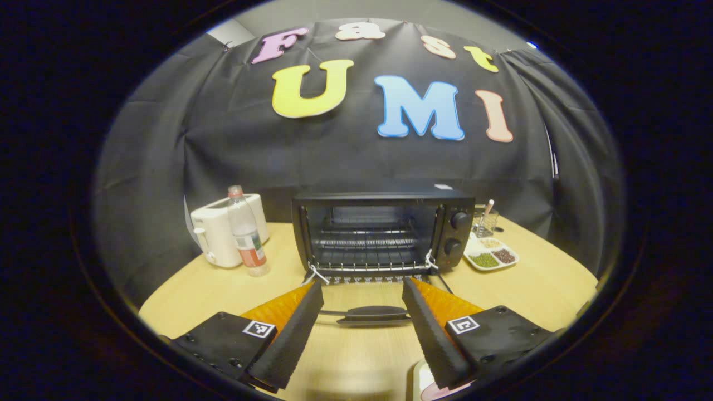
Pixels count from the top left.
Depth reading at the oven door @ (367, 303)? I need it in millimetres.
286 millimeters
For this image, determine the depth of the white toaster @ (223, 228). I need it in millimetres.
339 millimeters
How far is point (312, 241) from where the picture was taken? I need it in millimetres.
361 millimeters
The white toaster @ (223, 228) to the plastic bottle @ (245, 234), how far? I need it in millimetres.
87 millimeters
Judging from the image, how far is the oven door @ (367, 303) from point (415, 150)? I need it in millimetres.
581 millimeters
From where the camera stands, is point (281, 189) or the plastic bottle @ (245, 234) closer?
The plastic bottle @ (245, 234)
